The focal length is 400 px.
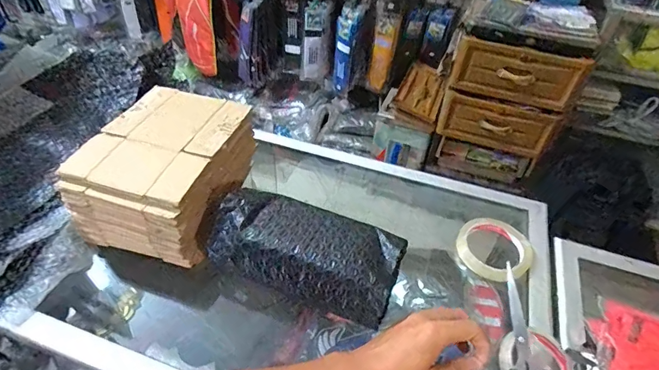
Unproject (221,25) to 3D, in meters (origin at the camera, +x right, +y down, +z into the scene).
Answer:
(-0.540, -0.795, 2.010)

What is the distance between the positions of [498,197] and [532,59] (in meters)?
0.922

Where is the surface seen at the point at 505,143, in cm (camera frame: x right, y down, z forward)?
(67.8, -16.0, 154.9)

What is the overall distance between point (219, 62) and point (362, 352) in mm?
2051

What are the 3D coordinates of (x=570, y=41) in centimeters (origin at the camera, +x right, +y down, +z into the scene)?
(76.1, -45.5, 127.1)

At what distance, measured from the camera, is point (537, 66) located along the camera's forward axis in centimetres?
134.9

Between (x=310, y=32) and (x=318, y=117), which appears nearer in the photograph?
(x=310, y=32)

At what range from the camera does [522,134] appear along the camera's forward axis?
1.498 meters

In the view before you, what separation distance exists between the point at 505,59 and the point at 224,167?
3.926 feet

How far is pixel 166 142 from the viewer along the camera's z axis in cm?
50.8

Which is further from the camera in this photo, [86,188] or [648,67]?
[648,67]

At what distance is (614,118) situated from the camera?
154.8cm

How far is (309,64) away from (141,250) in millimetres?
1654

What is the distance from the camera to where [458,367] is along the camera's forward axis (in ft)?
1.310

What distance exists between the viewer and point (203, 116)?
55.5 cm

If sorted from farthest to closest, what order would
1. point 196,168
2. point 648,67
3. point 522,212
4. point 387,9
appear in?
1. point 387,9
2. point 648,67
3. point 522,212
4. point 196,168

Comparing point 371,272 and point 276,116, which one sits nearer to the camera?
point 371,272

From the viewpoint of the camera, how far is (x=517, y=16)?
133.0 centimetres

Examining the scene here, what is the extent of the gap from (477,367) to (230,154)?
383mm

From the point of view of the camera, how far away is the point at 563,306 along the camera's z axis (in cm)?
52.8

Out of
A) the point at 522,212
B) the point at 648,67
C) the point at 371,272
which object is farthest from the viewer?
the point at 648,67

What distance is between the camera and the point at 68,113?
64.9 centimetres

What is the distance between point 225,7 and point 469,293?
5.762 feet
